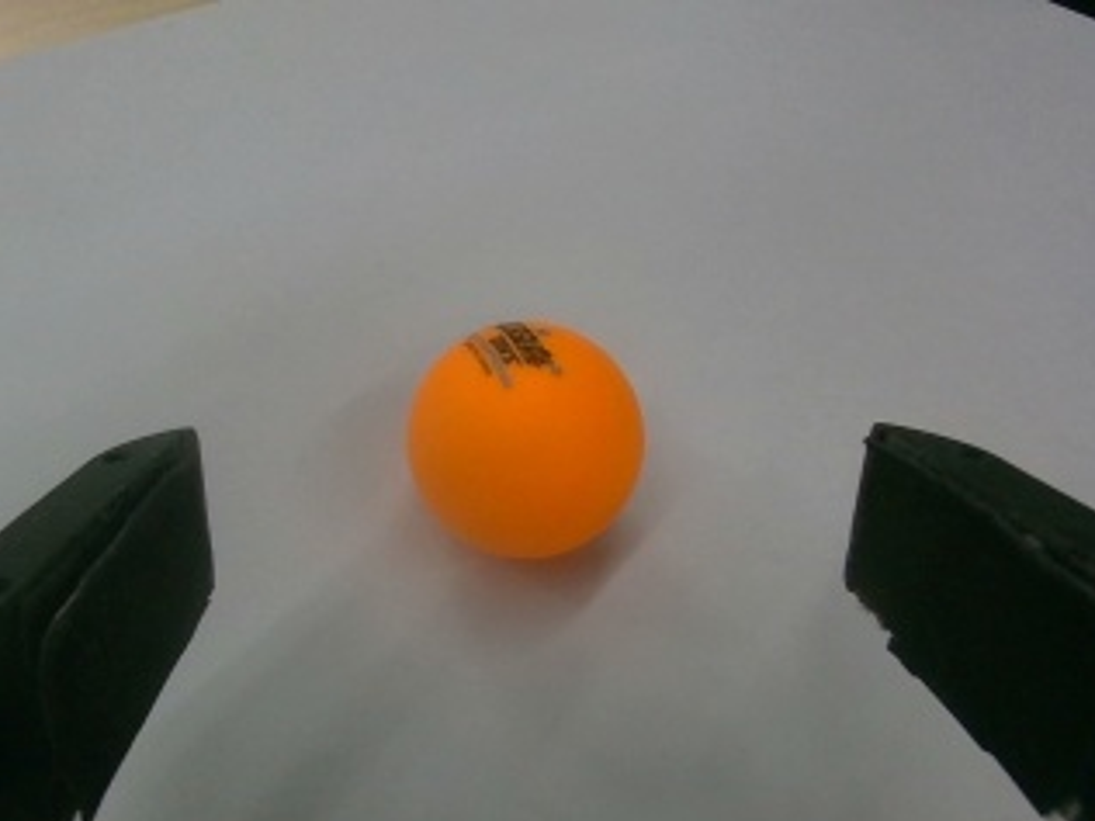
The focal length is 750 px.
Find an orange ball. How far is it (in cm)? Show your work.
Pixel: (528, 413)
Opposite edges: (407, 439), (642, 439)
Span in the image = 642 - 407 = 235 px
Actual span ~ 3.8 cm
Distance = focal length * actual span / span in the image = 750 * 3.8 / 235 = 12.1 cm
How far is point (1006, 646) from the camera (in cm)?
6.3
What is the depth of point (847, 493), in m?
0.154
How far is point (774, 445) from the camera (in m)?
0.160
